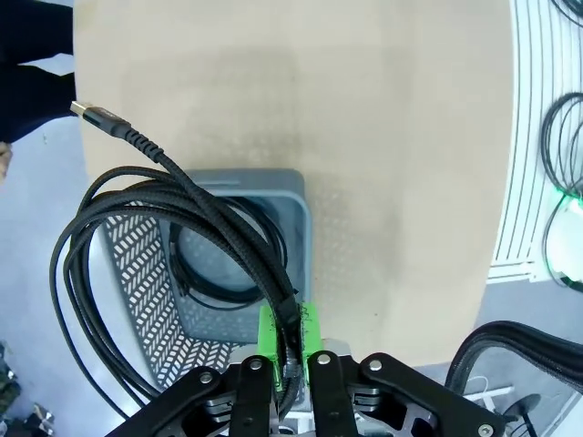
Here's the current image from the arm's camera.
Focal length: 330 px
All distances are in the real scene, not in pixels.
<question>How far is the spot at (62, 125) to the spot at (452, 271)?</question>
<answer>approx 61.7 in</answer>
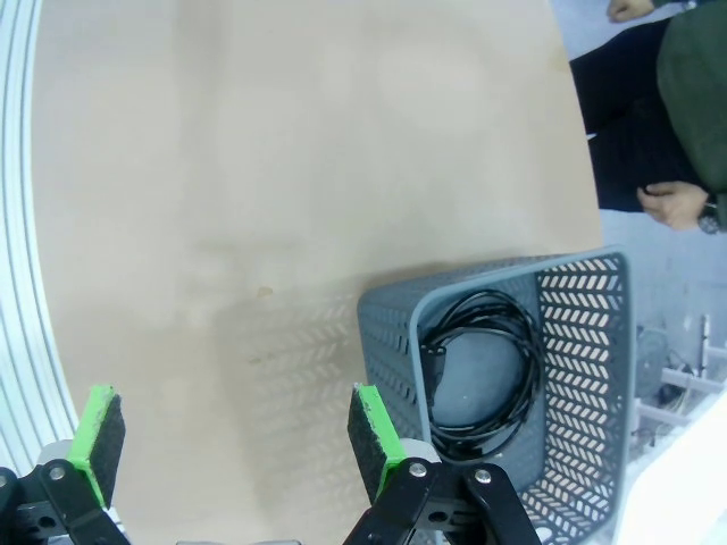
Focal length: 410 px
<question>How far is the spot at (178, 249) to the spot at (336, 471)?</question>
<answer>approx 9.2 in</answer>
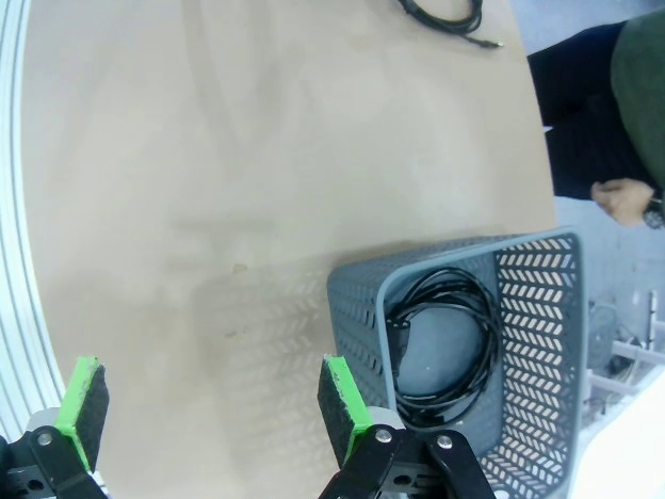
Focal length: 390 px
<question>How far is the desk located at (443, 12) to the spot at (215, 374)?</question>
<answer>approx 16.4 in</answer>
